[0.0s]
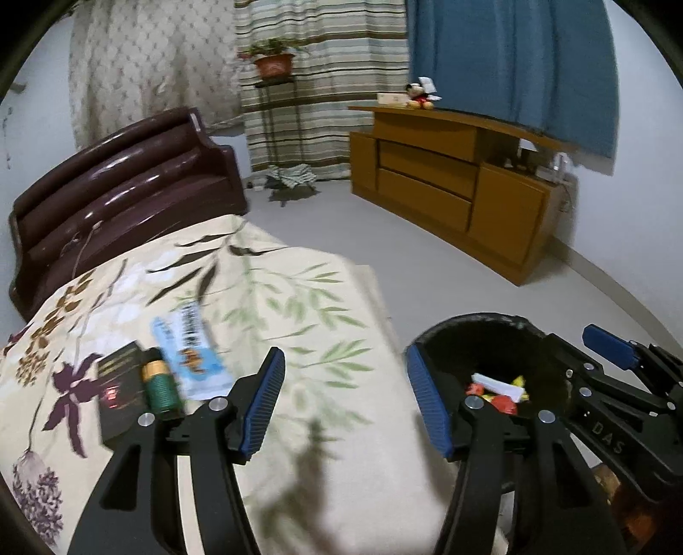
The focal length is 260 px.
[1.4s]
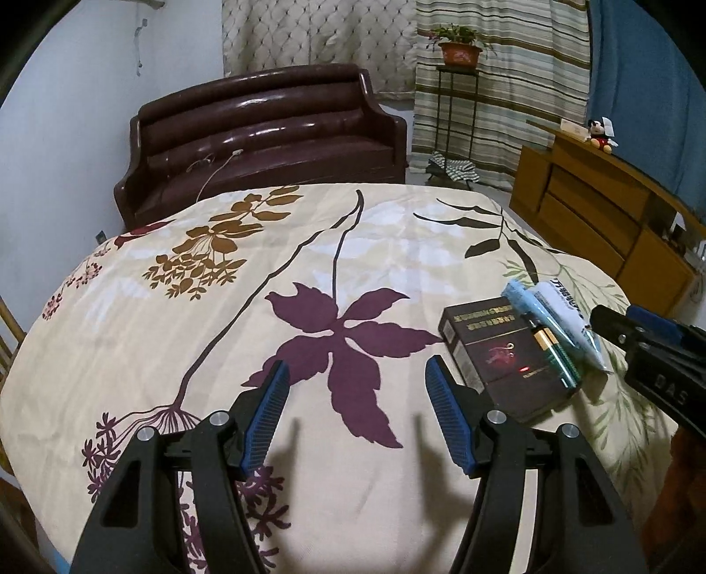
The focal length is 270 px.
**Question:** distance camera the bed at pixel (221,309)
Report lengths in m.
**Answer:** 0.203 m

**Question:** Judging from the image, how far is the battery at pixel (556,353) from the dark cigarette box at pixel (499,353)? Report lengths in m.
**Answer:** 0.048 m

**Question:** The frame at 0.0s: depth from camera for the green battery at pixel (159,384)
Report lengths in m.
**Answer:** 0.144 m

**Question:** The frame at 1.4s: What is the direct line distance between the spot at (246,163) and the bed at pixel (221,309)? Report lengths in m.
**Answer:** 1.561 m

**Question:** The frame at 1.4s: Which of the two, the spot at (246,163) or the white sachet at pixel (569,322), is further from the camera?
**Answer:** the spot at (246,163)

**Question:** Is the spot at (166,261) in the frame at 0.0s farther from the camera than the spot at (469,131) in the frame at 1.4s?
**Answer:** nope

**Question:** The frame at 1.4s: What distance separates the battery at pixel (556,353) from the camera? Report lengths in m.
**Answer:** 0.142 m

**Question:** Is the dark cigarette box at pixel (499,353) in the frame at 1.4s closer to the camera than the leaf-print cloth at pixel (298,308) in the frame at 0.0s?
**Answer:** yep

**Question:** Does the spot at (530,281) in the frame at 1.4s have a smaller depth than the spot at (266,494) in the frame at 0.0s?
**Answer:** nope

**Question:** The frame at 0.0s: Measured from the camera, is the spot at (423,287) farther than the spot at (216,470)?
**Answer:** yep

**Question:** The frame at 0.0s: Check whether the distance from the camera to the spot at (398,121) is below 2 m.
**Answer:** yep

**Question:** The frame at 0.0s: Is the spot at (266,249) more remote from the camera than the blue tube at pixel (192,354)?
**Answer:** yep

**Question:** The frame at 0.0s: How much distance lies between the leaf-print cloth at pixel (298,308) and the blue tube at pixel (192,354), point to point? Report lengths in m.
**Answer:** 0.098 m

